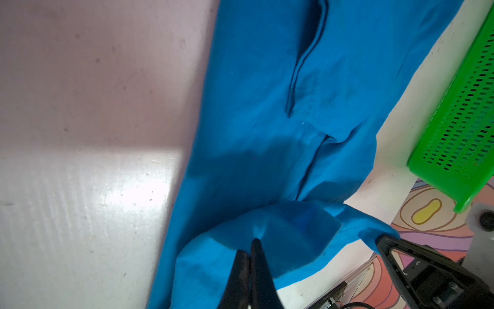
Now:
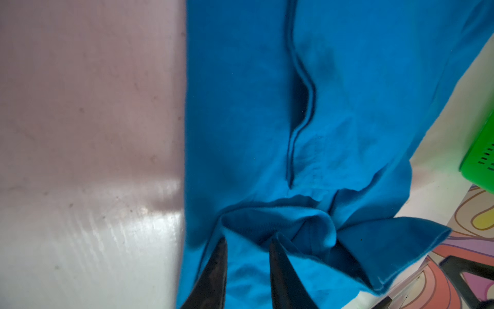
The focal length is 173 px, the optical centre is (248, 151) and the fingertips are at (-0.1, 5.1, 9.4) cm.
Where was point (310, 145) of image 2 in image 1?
[311, 77]
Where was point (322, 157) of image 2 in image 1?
[318, 92]
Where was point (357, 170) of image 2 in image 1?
[341, 115]
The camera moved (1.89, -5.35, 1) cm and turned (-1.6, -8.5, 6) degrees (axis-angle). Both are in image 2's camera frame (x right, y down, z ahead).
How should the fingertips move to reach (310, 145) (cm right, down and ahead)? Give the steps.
In image 1: (311, 77)
Lens distortion: small
Corrected for the turn = (311, 77) rotated by (1.6, 8.5, -6) degrees = (334, 58)
Shift in y = 58 - 145 = -87 px
Pixels from centre = 58 - 151 = -93 px
Depth = (focal length * move down - pixels from centre * move ahead) / shift = (173 * (-5.35) - (-93) * 1) / (-87) = (-925.55 - (-93)) / (-87) = -832.55 / (-87) = 9.6 cm
Right of the camera = (x - centre x) * depth / focal length = (310 - 248) * 9.6 / 173 = 3.4 cm
Down from the camera = (y - centre y) * depth / focal length = (145 - 151) * 9.6 / 173 = -0.3 cm
From the fingertips = (right, down, depth) - fingertips = (3.4, -0.3, 9.6) - (-0.1, 5.1, 9.4) = (3.5, -5.4, 0.2) cm
If I closed now, would that point be between the fingertips? no
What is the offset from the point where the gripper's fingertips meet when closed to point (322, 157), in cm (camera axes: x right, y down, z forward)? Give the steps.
In image 1: (318, 92)
Lens distortion: small
Corrected for the turn = (318, 92) rotated by (1.6, 8.5, -6) degrees = (343, 73)
Shift in y = 73 - 157 = -84 px
Pixels from centre = 73 - 151 = -78 px
Depth = (focal length * move down - pixels from centre * move ahead) / shift = (173 * (-5.35) - (-78) * 1) / (-84) = (-925.55 - (-78)) / (-84) = -847.55 / (-84) = 10.1 cm
Right of the camera = (x - centre x) * depth / focal length = (322 - 248) * 10.1 / 173 = 4.3 cm
Down from the camera = (y - centre y) * depth / focal length = (157 - 151) * 10.1 / 173 = 0.4 cm
From the fingertips = (right, down, depth) - fingertips = (4.3, 0.4, 10.1) - (-0.1, 5.1, 9.4) = (4.4, -4.7, 0.7) cm
If I closed now, would that point be between the fingertips? no
